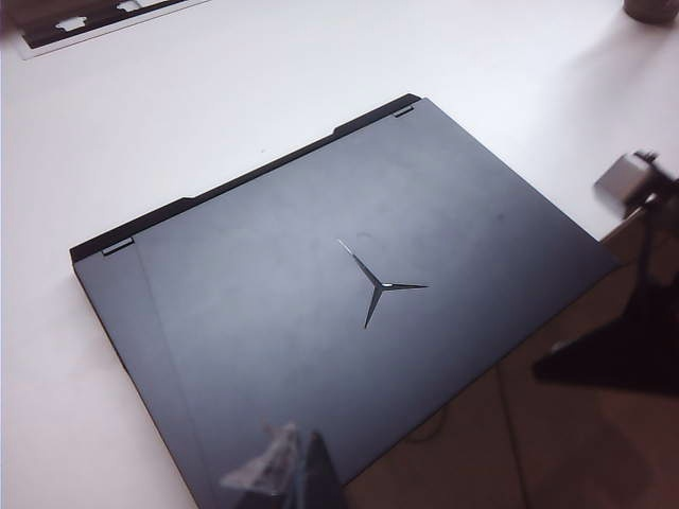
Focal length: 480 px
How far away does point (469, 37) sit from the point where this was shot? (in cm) 61.2 centimetres
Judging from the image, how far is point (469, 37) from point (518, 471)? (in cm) 89.5 centimetres
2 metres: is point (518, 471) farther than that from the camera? nope
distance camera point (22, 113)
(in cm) 49.2 centimetres
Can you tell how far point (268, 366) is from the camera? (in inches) 13.2 inches
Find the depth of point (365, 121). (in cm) 48.2 centimetres
